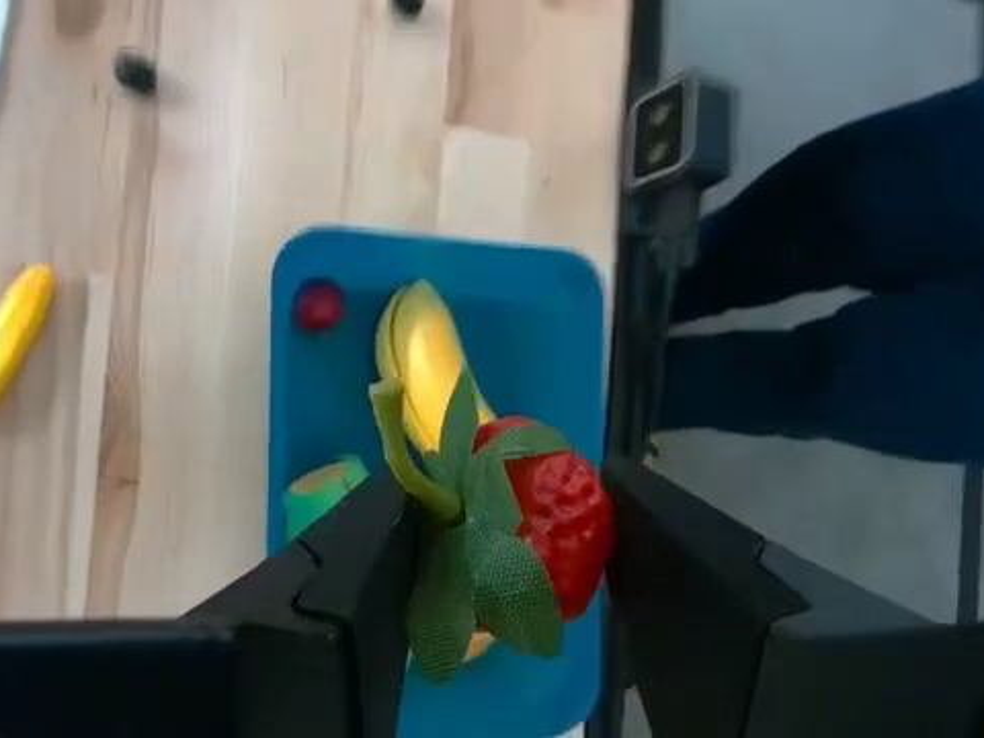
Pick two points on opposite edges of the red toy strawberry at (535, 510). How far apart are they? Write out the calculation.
True size ≈ 2.5 cm
Endpoints: (428, 527), (608, 500)
Size in pixels = √((608 - 428)² + (527 - 500)²) = 182 px
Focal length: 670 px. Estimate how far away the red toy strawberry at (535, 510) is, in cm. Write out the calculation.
Depth = focal length × true size / size in pixels = 670 × 2.5 / 182 = 9.2 cm
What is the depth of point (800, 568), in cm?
6.8
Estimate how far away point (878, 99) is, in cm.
159.6
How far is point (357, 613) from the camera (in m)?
0.062
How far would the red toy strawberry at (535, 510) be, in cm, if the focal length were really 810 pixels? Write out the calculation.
Depth = focal length × true size / size in pixels = 810 × 2.5 / 182 = 11.1 cm
